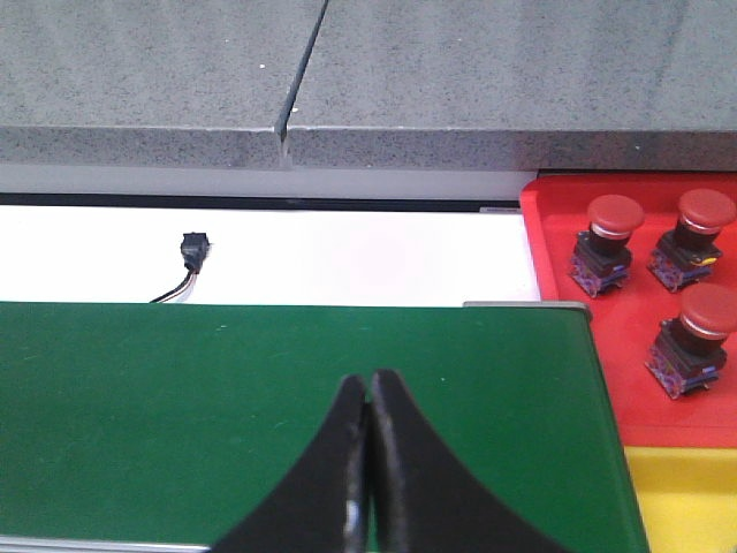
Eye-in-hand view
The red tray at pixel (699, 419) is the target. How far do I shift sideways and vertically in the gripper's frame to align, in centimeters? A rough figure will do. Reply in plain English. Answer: The sideways and vertical offset from the gripper's axis to the red tray at pixel (699, 419) is 21 cm to the right and 15 cm down.
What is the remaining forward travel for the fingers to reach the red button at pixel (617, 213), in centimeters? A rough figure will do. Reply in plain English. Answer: Depth-wise, along the approach, the red button at pixel (617, 213) lies in front of the fingers by 29 cm.
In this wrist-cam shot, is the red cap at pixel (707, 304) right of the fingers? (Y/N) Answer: Y
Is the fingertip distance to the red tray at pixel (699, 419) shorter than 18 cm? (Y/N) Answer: N
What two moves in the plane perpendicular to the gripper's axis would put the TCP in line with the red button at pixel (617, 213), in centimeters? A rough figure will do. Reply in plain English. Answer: To center the red button at pixel (617, 213) on the tool axis, the gripper moves 17 cm to the right and 4 cm down.
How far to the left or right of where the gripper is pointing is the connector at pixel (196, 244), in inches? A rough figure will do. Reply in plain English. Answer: Taken left-right from the claw, the connector at pixel (196, 244) is located 6 in to the left.
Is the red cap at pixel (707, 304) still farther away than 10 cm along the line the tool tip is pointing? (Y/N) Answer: Y
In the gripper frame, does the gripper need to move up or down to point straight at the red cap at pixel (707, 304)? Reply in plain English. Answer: In gripper coordinates, pointing straight at the red cap at pixel (707, 304) requires the gripper to move down.
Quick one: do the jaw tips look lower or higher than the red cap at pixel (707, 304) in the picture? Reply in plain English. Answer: In the picture, the jaw tips appear lower than the red cap at pixel (707, 304).
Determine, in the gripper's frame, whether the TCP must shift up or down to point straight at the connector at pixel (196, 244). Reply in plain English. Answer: For pointing at the connector at pixel (196, 244), the required vertical shift in gripper coordinates is down.
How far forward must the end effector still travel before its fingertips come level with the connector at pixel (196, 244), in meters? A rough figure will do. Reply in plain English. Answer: The remaining forward travel before the fingers are even with the connector at pixel (196, 244) is 0.37 m.
